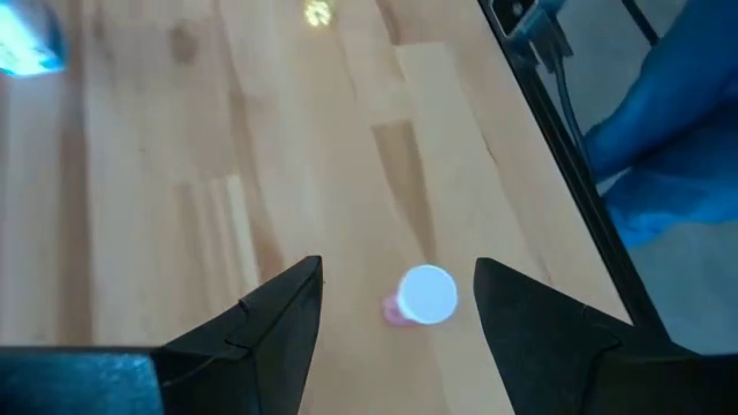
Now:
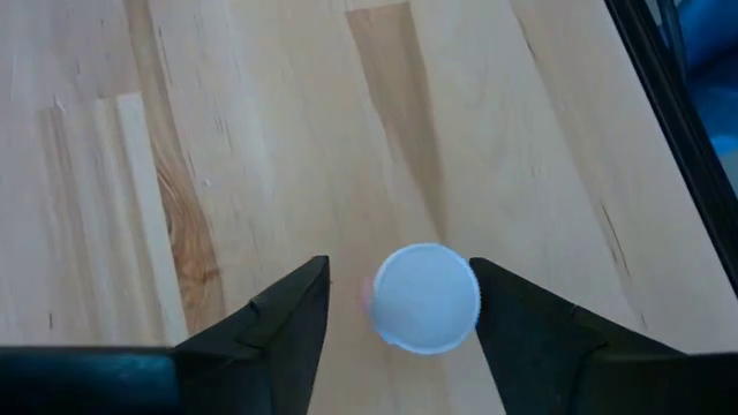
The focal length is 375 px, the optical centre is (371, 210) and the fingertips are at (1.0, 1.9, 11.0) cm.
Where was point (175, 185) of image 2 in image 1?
[262, 237]
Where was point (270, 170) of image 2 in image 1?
[321, 226]
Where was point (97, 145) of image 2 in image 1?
[212, 209]
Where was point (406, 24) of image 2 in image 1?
[409, 136]
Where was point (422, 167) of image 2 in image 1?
[419, 225]
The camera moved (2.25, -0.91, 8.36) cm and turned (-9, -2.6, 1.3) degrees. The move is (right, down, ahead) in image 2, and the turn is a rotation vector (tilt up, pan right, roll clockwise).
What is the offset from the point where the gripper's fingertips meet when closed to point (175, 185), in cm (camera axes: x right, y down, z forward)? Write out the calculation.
Match in image 1: (262, 237)
Lens distortion: small
With the camera's turn undone = (262, 237) rotated by (9, 2.6, -1.3) degrees = (280, 180)
Disparity in x = 280 − 175 = 105 px
Pixels from centre = 280 − 371 = -91 px
Depth = (focal length × move right − pixels from centre × move ahead) / disparity = (375 × 2.25 − (-91) × 8.36) / 105 = (843.75 − (-760.76)) / 105 = 1604.51 / 105 = 15.3 cm
Right of the camera = (x − centre x) × depth / focal length = (175 − 371) × 15.3 / 375 = -8.0 cm
Down from the camera = (y − centre y) × depth / focal length = (185 − 210) × 15.3 / 375 = -1.0 cm
Offset = (right, down, depth) − fingertips = (-8.0, -1.0, 15.3) − (1.0, 1.9, 11.0) = (-9.0, -2.9, 4.3) cm
Between the fingers? no
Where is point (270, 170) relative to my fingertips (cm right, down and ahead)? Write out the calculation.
Match in image 1: (321, 226)
Lens distortion: small
With the camera's turn undone = (321, 226) rotated by (9, 2.6, -1.3) degrees = (338, 168)
Disparity in x = 338 − 270 = 68 px
Pixels from centre = 338 − 371 = -33 px
Depth = (focal length × move right − pixels from centre × move ahead) / disparity = (375 × 2.25 − (-33) × 8.36) / 68 = (843.75 − (-275.88)) / 68 = 1119.63 / 68 = 16.5 cm
Right of the camera = (x − centre x) × depth / focal length = (270 − 371) × 16.5 / 375 = -4.4 cm
Down from the camera = (y − centre y) × depth / focal length = (170 − 210) × 16.5 / 375 = -1.8 cm
Offset = (right, down, depth) − fingertips = (-4.4, -1.8, 16.5) − (1.0, 1.9, 11.0) = (-5.4, -3.7, 5.5) cm
Between the fingers? no
